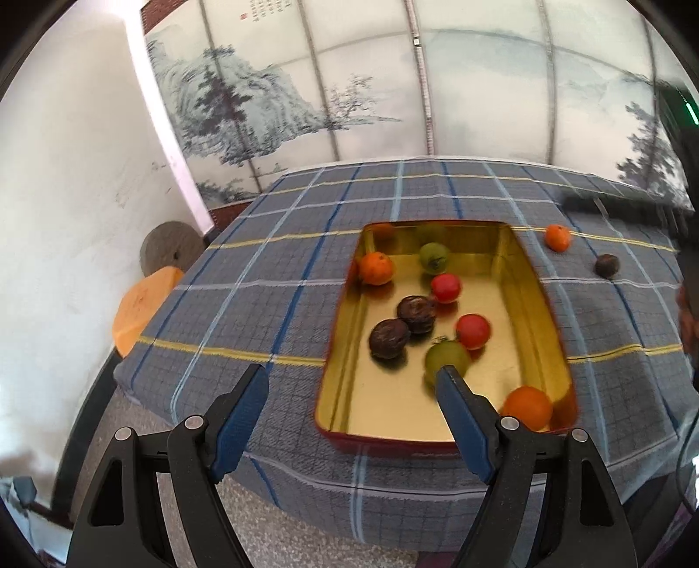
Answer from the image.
Let me know whether pixel (367,111) is farther from the camera than 70 cm.
1. No
2. Yes
2
Which of the two, pixel (413,486) or pixel (220,329), is further from the camera?
1. pixel (413,486)
2. pixel (220,329)
2
Depth check: is pixel (233,399) in front of pixel (519,280) from the camera's point of view?
1. No
2. Yes
2
What's the depth to pixel (377,483)?
1. 15.7 cm
2. 10.7 cm
3. 23.0 cm
1
